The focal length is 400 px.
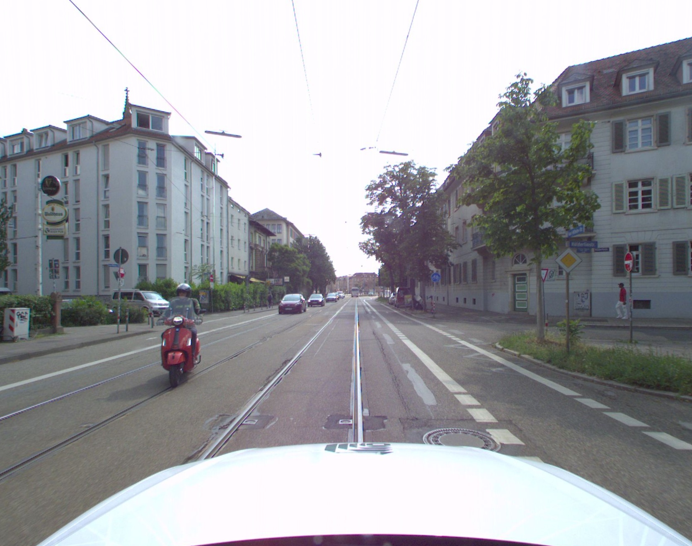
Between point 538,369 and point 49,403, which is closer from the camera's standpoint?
point 49,403

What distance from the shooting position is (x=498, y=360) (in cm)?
881

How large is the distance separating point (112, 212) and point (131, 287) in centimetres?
706

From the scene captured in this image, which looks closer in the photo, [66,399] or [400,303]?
[66,399]

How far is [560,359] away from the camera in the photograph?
8.11 metres

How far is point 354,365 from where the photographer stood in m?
8.16

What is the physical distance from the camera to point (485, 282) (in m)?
28.2

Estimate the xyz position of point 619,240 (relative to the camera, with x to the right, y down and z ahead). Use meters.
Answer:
(14.48, -1.68, 21.09)

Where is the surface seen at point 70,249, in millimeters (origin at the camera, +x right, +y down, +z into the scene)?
(-25871, -2151, 38385)

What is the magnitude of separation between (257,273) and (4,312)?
55177mm

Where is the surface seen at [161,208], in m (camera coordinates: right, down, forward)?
(-16.36, -5.59, 36.32)

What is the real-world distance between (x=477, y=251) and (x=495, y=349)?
60.9ft

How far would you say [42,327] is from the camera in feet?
47.2

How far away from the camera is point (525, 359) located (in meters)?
9.06

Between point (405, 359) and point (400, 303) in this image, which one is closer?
point (405, 359)

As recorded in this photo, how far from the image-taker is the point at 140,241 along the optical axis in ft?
132

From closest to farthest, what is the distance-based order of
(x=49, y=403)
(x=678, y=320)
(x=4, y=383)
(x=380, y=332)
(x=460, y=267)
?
1. (x=49, y=403)
2. (x=4, y=383)
3. (x=380, y=332)
4. (x=678, y=320)
5. (x=460, y=267)

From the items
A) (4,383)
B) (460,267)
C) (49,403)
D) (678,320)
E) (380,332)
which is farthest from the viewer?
(460,267)

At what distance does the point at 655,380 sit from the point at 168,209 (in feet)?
123

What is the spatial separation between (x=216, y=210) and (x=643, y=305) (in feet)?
141

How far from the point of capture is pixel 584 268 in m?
22.0

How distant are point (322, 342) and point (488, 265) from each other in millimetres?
19133

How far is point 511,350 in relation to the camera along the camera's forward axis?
1019 cm
